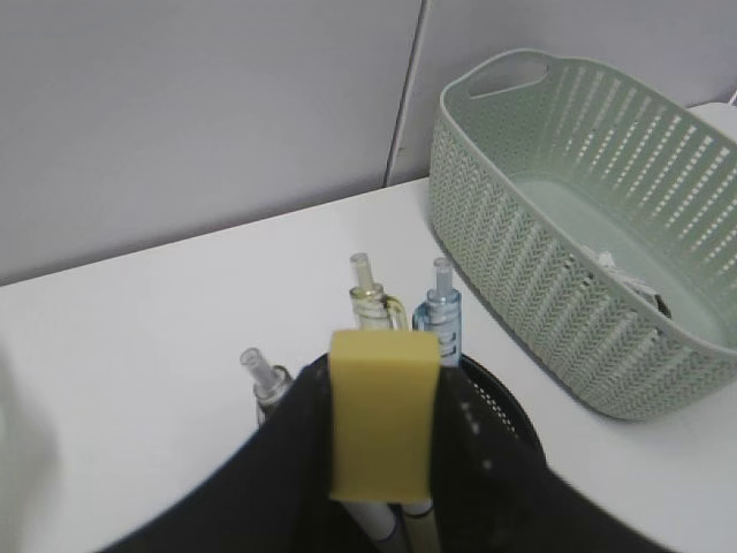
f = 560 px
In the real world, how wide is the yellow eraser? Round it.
0.02 m
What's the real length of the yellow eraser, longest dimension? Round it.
0.03 m
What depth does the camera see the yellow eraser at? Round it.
0.10 m
